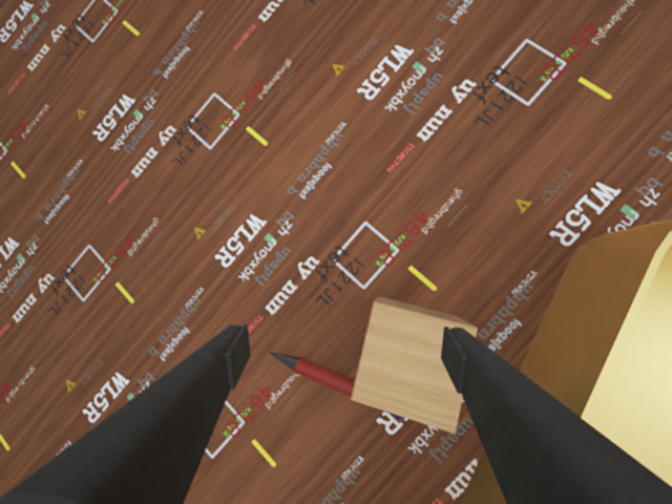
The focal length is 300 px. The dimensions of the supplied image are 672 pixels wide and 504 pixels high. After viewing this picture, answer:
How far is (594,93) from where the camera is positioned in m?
0.185

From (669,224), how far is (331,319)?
6.69 inches

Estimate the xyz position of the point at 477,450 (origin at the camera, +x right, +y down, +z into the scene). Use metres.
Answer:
(0.083, 0.117, 0.179)

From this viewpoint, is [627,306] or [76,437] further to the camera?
[76,437]

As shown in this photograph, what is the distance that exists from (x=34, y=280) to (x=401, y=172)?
0.996 ft

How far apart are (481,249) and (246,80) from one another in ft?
0.681

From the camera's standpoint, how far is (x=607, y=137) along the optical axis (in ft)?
0.597

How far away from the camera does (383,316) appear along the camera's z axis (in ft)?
0.486

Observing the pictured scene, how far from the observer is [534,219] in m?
0.185

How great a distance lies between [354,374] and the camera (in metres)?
0.196

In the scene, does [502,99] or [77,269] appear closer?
[502,99]

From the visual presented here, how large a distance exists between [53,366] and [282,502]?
0.670ft

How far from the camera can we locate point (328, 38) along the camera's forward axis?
22.1 cm

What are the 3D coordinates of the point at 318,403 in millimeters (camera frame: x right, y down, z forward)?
(-11, 99, 198)

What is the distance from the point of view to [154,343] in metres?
0.224

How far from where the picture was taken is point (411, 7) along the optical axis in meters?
0.212

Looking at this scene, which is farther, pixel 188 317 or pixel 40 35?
pixel 40 35
